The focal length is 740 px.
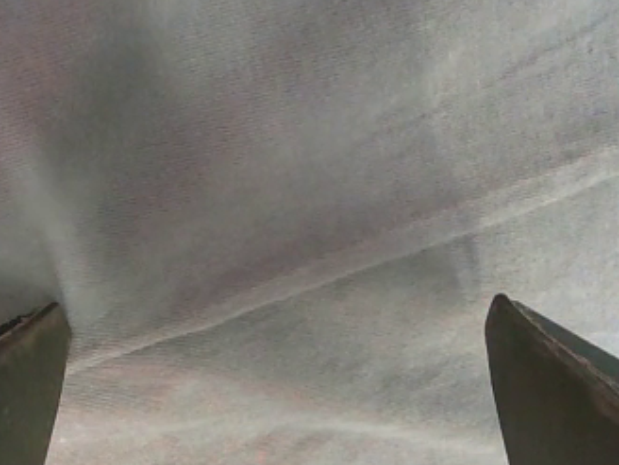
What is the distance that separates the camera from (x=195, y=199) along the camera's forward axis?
147 mm

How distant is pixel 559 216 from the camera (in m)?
0.159

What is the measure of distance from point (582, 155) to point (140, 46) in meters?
0.090

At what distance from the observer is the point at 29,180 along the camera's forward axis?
0.462 feet

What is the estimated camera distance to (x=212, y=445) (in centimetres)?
18.4

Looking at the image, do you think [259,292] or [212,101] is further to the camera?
[259,292]

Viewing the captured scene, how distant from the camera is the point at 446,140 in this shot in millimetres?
147

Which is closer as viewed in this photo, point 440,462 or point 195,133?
point 195,133

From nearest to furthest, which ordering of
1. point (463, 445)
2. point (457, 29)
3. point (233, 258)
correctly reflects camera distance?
point (457, 29) < point (233, 258) < point (463, 445)

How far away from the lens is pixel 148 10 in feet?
0.416

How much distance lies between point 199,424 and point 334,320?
4.4cm

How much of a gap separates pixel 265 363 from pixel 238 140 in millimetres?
57

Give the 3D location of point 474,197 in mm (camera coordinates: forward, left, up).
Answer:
(154, -34, 7)

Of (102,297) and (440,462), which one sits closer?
(102,297)

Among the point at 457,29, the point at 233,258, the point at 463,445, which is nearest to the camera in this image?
the point at 457,29

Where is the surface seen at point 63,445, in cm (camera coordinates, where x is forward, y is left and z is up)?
(17.8, 6.0, -5.2)

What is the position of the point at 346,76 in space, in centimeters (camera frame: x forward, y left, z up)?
(13.7, -0.7, 2.9)

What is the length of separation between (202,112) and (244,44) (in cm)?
1.5

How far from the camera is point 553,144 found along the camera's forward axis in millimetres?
150

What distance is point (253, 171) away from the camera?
0.145m

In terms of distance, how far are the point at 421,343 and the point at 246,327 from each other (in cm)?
4.1

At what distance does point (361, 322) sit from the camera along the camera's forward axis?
0.168m
